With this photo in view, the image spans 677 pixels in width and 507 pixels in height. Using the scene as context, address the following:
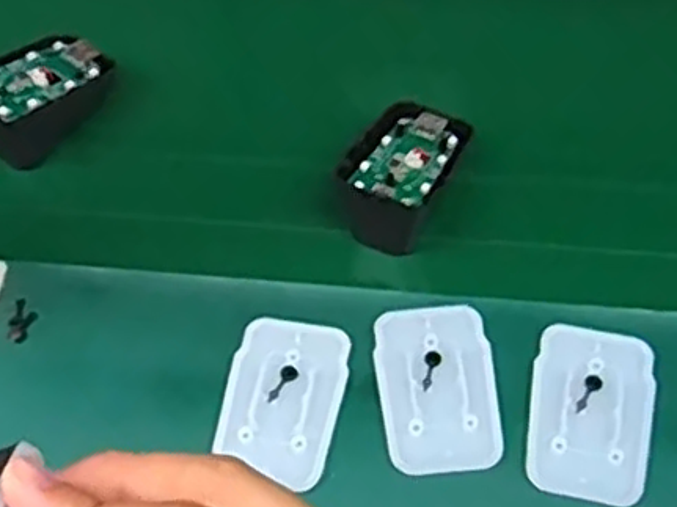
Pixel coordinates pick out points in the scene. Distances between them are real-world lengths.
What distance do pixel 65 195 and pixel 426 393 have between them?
0.20m

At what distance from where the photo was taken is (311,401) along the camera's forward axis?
35.7 centimetres

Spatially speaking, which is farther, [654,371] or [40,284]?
[40,284]

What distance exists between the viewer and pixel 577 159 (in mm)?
427

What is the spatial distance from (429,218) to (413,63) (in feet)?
0.31

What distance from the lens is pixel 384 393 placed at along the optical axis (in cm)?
35.8

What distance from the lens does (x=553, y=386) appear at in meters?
0.36

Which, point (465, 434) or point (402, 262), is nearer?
point (465, 434)

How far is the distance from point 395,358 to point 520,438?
0.06 meters

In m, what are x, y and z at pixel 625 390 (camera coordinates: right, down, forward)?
(0.110, 0.052, 0.355)

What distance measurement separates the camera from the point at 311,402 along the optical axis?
0.36 metres

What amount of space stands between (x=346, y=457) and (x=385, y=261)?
9.4 cm

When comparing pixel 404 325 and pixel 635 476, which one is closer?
pixel 635 476

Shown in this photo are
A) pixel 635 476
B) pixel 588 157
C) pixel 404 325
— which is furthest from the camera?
pixel 588 157

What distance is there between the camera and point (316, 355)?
36.8 cm

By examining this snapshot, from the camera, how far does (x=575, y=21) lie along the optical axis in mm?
465

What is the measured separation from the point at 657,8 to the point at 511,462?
0.26 meters

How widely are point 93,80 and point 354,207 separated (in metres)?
0.14

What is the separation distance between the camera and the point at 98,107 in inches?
17.88

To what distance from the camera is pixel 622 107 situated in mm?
440

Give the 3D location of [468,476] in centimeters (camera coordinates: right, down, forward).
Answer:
(4.8, 8.2, 34.0)

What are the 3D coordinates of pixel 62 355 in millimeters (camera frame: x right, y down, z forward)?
(-113, 42, 379)

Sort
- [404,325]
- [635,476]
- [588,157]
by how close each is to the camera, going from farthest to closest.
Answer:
1. [588,157]
2. [404,325]
3. [635,476]
